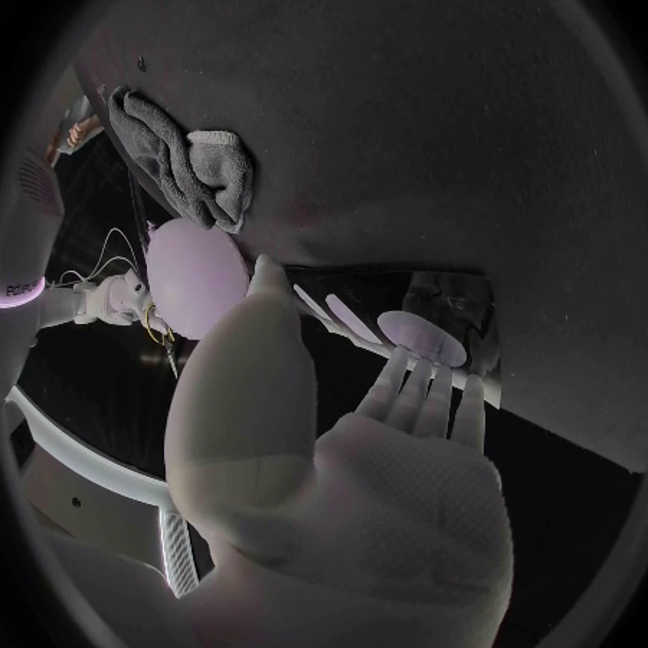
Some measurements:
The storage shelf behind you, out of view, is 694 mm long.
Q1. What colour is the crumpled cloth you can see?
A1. Grey

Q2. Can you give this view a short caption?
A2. A robot hand reaches over a dark surface with a crumpled cloth and a rounded pale object nearby.

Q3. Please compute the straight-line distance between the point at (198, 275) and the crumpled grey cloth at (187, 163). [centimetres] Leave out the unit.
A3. 17.4

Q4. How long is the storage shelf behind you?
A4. The storage shelf is 694 mm long.

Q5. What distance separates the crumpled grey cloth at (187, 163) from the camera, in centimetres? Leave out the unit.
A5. 10.3

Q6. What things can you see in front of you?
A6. A robot hand, a crumpled cloth, a rounded object, another robot arm and thin cables

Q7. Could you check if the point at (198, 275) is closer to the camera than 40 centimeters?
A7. Yes

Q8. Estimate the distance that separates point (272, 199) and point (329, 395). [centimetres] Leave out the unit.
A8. 65.5

